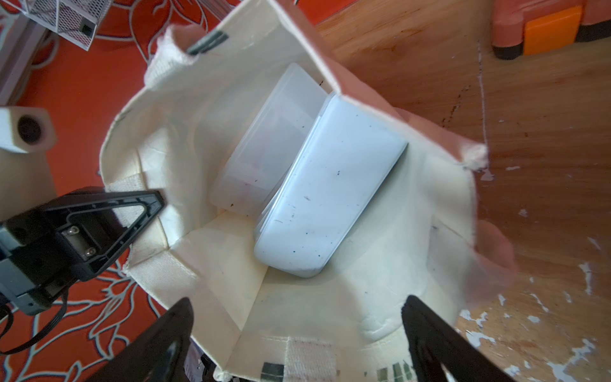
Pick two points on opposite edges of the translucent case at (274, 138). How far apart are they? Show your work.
Actual size ≈ 18.7 cm
Endpoints: (230, 210), (311, 78)
Size in pixels = √((311 - 230)² + (210 - 78)²) = 155 px
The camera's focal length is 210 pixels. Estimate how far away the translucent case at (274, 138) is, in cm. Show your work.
Distance from the camera = focal length × actual size / size in pixels = 210 × 18.7 / 155 = 25.3 cm
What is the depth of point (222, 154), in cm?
27.2
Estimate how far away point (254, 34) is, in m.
0.118
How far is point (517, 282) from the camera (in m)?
0.191
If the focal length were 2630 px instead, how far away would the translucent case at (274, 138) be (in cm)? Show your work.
Distance from the camera = focal length × actual size / size in pixels = 2630 × 18.7 / 155 = 317.3 cm
